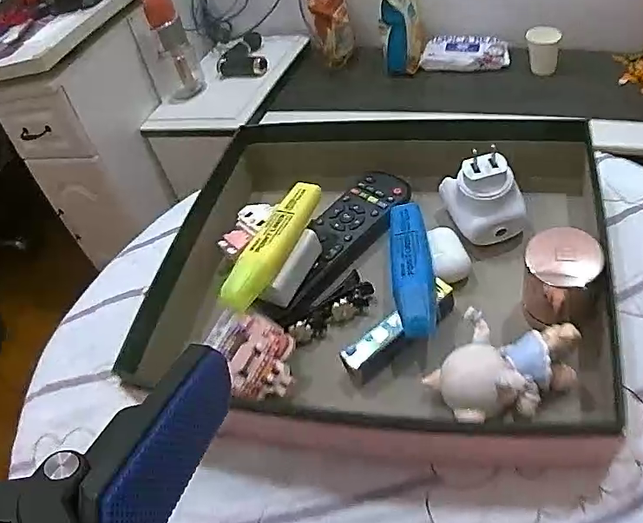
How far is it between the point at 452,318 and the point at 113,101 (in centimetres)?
103.5

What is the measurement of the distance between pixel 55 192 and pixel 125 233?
22.0 centimetres

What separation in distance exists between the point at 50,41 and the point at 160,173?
1.477 feet

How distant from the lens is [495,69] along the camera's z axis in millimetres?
1070

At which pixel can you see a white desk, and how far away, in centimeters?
[51,91], 97.3 centimeters

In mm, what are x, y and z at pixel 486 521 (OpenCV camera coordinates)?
(78, 139, 248)

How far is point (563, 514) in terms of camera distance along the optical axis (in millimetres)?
237

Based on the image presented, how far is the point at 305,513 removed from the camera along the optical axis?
0.28 metres

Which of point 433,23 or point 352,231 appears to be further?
point 433,23

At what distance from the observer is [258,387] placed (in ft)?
1.03

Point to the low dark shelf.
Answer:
(530, 91)

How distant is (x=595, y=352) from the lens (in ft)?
0.92

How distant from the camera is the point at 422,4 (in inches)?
44.57

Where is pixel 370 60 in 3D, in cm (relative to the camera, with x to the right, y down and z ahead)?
(10.4, -47.5, 120.8)

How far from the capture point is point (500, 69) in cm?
106.9

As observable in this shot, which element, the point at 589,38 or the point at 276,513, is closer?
the point at 276,513

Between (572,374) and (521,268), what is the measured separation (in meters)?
0.09

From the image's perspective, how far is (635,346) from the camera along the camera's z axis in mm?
282

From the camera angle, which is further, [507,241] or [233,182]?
[233,182]
